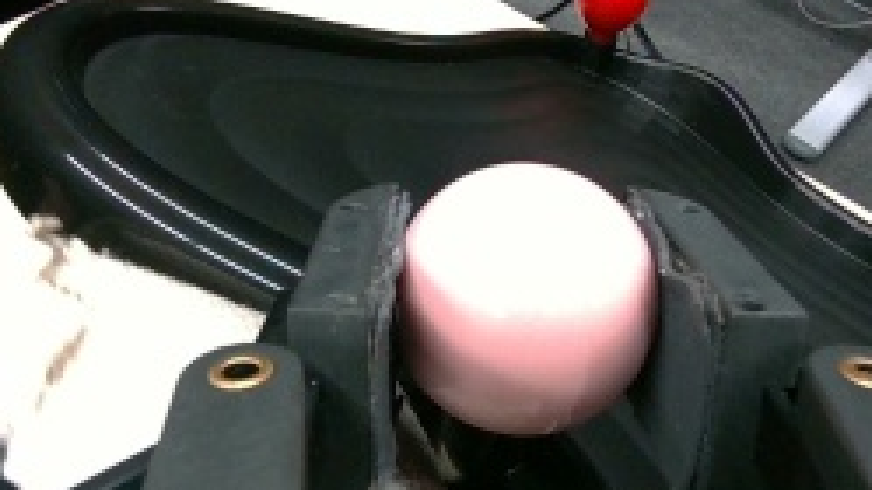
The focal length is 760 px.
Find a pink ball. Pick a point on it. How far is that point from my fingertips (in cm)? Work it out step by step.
Where the fingertips would meet: pixel (507, 250), depth ≈ 11.2 cm
Pink ball: pixel (530, 250), depth ≈ 8.2 cm
Forward = object depth − fingertip depth = 8.2 − 11.2 = -3.0 cm
Right of the fingertips ≈ 0.0 cm
Down from the fingertips ≈ -0.2 cm
Straight-line distance = √(forward² + right² + down²) = √((-3.0)² + 0.0² + (-0.2)²) = 3.0 cm
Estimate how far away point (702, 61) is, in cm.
157.9
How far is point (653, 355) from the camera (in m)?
0.088
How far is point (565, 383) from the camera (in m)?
0.081
